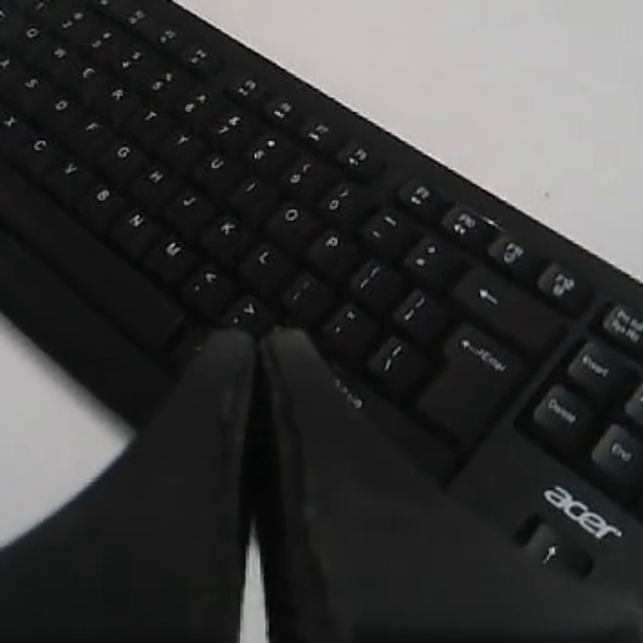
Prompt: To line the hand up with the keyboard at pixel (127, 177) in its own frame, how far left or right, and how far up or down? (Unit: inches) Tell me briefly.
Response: Shift 1.7 inches to the left and 1.6 inches down.

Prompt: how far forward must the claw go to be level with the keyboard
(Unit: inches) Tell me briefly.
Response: Looks like 8.6 inches.

